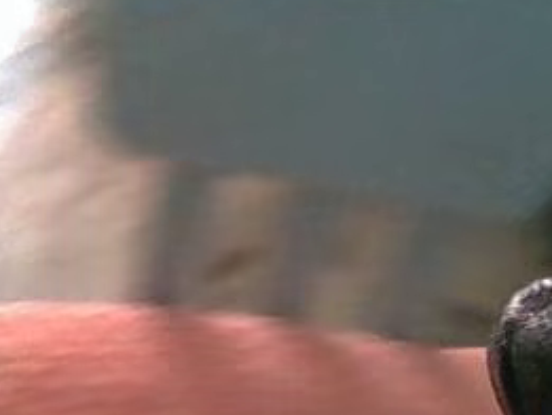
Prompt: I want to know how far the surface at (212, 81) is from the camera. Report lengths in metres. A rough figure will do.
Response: 0.57

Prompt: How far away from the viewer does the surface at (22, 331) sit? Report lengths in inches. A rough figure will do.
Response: 23

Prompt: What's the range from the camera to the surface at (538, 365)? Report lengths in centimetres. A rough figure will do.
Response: 10

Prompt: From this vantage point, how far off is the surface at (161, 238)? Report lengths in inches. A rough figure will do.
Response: 25

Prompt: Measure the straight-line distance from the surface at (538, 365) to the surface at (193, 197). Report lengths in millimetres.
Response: 532

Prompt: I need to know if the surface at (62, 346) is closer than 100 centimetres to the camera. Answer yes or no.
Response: Yes.

